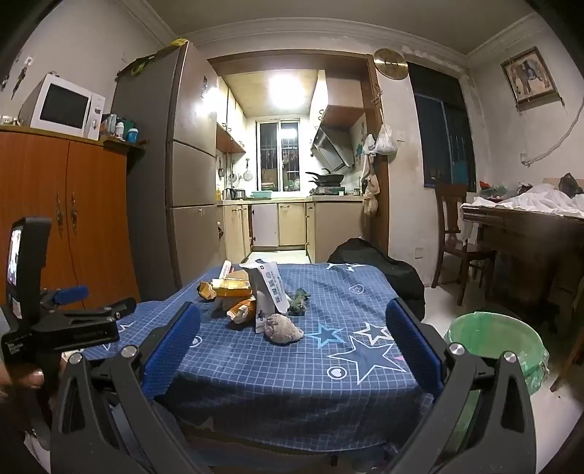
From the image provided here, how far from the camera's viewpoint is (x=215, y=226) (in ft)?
4.902

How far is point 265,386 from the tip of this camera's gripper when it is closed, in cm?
20.0

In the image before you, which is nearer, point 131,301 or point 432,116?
point 131,301

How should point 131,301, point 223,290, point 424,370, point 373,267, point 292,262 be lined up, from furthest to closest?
point 292,262
point 373,267
point 223,290
point 131,301
point 424,370

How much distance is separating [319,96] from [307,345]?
253.6 centimetres

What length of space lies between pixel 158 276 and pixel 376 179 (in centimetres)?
166.6

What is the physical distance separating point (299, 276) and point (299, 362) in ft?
1.264

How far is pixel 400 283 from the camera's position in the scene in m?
1.322

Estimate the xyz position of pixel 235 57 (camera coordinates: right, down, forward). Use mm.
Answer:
(-504, -1563, 1369)

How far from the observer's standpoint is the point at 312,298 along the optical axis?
51.8 cm

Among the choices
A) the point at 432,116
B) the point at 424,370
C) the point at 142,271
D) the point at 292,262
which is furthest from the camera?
the point at 292,262

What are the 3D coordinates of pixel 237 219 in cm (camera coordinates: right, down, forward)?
(-63.3, -23.8, 240.5)

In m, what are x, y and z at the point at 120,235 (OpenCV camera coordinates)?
(-0.840, -0.027, 0.837)

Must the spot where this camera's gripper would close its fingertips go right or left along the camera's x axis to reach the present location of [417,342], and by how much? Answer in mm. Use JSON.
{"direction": "right", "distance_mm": 51}

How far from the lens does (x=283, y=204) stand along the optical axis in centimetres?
336.6

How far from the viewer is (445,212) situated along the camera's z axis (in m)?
1.616

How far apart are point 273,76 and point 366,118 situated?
52.81 inches

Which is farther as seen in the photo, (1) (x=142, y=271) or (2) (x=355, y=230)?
(2) (x=355, y=230)

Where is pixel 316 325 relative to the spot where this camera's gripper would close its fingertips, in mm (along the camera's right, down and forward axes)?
(40, 122, 269)

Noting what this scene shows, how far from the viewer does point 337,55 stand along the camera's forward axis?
54.45 inches

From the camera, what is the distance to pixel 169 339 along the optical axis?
81 millimetres

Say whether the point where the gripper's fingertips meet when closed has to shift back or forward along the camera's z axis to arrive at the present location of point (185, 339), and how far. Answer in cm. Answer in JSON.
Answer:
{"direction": "back", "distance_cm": 3.6}

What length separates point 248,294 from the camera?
0.450m

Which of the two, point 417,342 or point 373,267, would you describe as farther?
point 373,267

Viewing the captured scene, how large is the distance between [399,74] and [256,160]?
2814 mm

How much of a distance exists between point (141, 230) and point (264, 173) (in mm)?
3058

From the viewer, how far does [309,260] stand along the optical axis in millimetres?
2796
